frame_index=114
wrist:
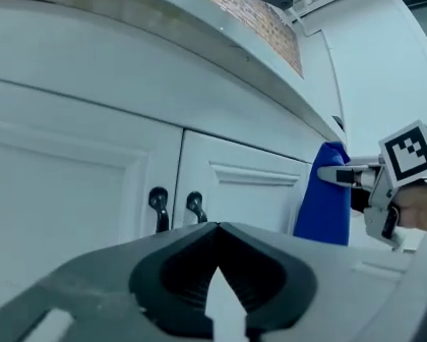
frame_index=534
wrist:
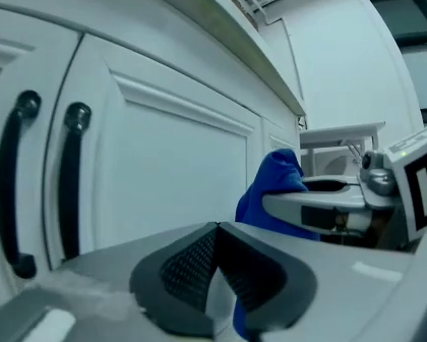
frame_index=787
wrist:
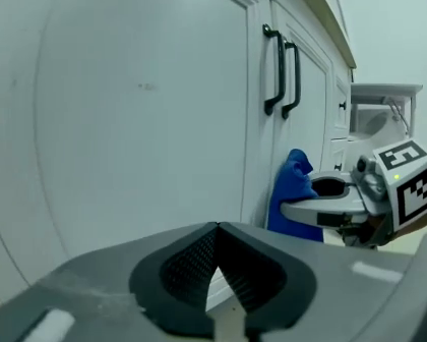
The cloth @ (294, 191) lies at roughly 19 cm from the camera.
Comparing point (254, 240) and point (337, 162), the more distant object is point (337, 162).
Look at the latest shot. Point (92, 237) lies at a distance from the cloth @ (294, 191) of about 22 cm.
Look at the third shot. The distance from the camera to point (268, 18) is 14 cm.
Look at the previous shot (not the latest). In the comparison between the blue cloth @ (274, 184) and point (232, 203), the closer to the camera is the blue cloth @ (274, 184).
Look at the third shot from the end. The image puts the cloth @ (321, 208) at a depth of 25 cm.
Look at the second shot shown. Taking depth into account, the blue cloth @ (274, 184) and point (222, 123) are 10 cm apart.
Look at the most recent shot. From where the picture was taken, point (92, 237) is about 10 cm away.
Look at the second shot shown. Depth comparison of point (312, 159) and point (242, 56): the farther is point (312, 159).
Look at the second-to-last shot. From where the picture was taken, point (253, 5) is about 129 cm away.
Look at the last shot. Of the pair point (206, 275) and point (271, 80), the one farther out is point (271, 80).
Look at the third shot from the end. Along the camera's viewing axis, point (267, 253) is 7 cm out.
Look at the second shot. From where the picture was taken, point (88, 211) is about 9 cm away.
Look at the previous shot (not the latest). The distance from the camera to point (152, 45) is 12 cm.
